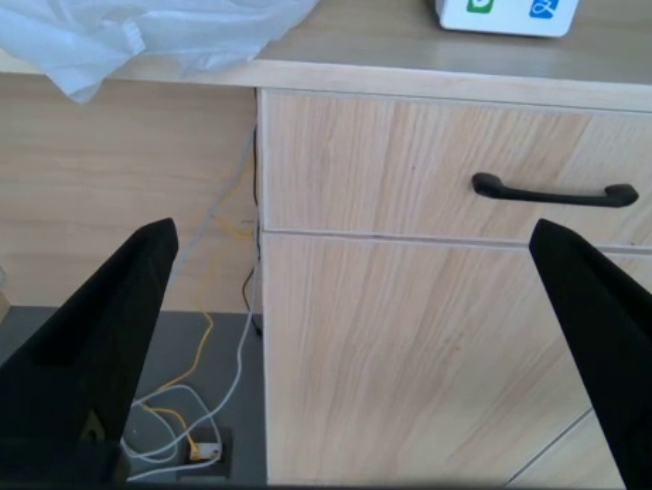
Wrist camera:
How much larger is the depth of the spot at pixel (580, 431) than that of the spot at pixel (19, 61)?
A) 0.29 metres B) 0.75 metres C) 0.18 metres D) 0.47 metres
D) 0.47 metres
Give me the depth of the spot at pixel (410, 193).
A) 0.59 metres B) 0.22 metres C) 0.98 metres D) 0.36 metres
D) 0.36 metres
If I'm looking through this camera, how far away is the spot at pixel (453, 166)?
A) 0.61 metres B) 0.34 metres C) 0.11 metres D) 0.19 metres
B) 0.34 metres
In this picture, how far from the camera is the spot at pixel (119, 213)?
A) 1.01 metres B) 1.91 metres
A) 1.01 metres
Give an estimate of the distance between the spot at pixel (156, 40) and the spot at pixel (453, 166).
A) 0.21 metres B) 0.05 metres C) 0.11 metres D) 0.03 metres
A) 0.21 metres
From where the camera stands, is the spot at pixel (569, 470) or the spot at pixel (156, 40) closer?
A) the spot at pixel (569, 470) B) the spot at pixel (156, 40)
B) the spot at pixel (156, 40)
